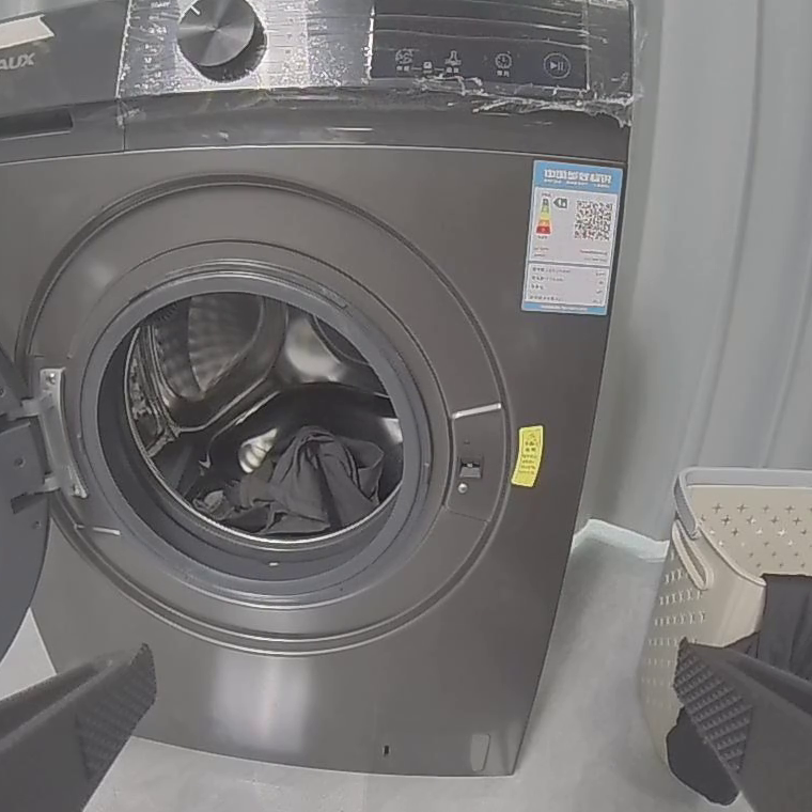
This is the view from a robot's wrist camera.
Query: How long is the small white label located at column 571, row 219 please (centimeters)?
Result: Around 11.2cm long.
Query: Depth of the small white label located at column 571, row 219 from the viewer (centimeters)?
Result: Close to 39.2cm.
